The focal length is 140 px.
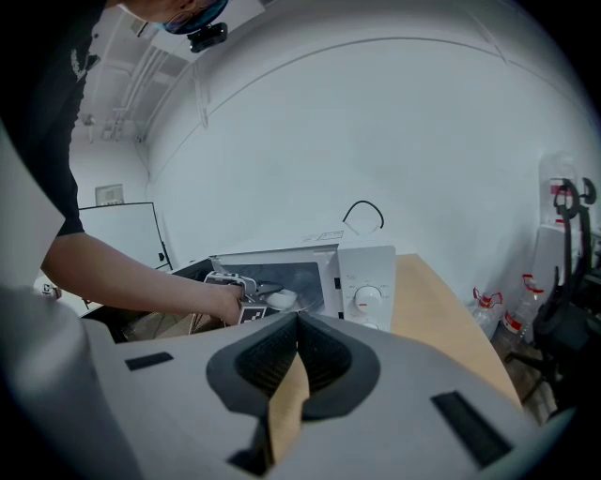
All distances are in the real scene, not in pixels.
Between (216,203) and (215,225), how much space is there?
0.179m

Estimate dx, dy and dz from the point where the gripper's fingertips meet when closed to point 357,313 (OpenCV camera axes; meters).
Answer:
(0.098, 0.063, 0.095)

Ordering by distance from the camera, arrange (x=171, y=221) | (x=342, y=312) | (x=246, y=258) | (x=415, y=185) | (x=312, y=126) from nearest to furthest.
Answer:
(x=342, y=312), (x=246, y=258), (x=415, y=185), (x=312, y=126), (x=171, y=221)

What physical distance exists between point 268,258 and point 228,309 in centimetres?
12.2

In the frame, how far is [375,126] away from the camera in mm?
527

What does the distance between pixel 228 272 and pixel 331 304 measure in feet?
0.943

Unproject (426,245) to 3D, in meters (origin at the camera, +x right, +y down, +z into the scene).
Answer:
(0.636, 0.023, 0.571)

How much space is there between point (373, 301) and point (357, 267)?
0.177 feet

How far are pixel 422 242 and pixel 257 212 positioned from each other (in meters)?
0.949

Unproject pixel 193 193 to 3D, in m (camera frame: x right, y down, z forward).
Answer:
(-0.970, -0.432, 1.088)

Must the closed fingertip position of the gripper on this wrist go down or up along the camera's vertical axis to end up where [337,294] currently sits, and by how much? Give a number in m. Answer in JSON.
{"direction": "down", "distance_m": 0.045}

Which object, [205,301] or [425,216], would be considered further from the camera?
[425,216]

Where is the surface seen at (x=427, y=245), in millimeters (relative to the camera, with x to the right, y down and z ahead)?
(641, 23, 569)

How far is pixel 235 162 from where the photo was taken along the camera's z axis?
33.55 inches

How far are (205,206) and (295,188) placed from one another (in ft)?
2.758

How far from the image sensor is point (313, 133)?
64.1 cm

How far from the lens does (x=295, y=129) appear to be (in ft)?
2.184

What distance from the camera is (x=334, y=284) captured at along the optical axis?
0.240m

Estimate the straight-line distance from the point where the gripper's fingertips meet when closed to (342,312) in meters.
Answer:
0.188

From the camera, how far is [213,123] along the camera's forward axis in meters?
0.842

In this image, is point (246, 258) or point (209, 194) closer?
point (246, 258)

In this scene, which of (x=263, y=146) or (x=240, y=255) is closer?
(x=240, y=255)

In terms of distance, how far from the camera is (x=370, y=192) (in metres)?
0.622

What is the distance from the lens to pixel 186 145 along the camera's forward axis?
101.0 cm

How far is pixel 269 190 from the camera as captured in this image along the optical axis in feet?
2.669

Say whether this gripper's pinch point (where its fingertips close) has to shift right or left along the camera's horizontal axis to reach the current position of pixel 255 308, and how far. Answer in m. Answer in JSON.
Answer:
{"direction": "left", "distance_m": 0.069}

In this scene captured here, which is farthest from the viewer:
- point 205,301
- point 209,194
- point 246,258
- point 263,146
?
point 209,194
